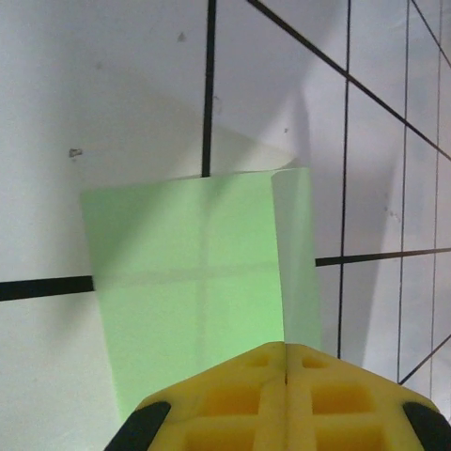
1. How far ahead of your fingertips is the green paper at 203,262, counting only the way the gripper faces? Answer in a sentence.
The gripper's remaining advance to be level with the green paper at 203,262 is 1.2in.
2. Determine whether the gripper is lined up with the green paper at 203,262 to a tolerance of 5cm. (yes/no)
yes
